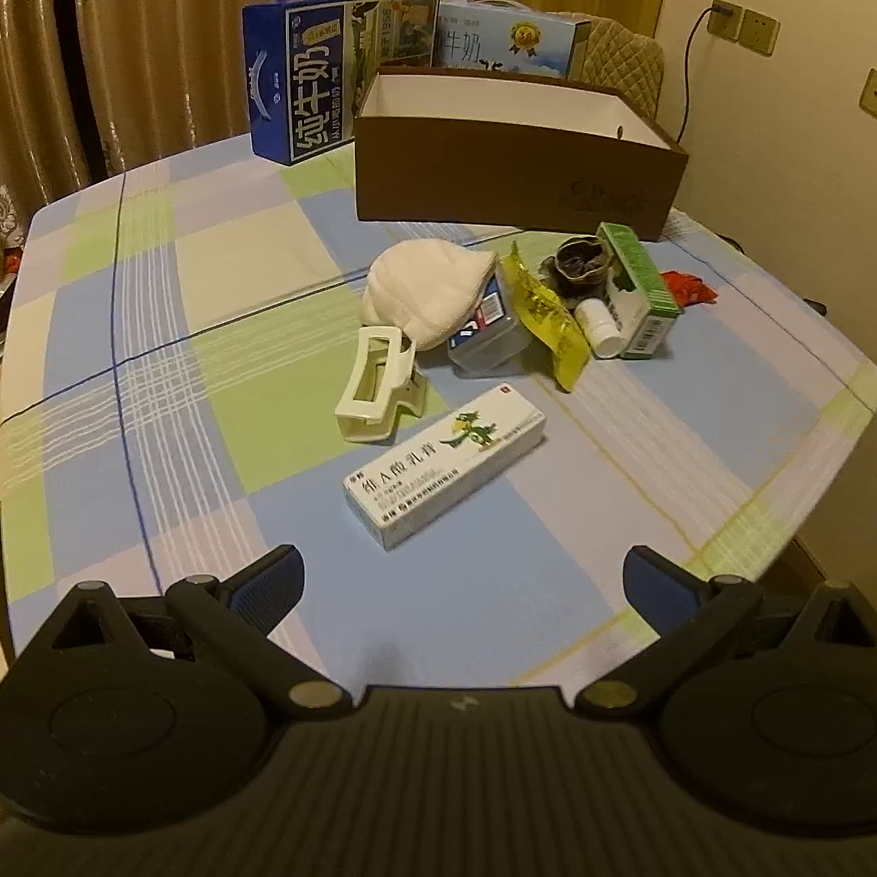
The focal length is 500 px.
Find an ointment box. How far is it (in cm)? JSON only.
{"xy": [433, 470], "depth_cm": 28.1}
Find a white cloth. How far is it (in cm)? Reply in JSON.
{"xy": [426, 285], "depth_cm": 34.1}
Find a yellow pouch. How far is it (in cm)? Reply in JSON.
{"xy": [542, 312], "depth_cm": 35.0}
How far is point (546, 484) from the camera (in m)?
0.311
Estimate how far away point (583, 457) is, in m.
0.327
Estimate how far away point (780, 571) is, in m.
1.071
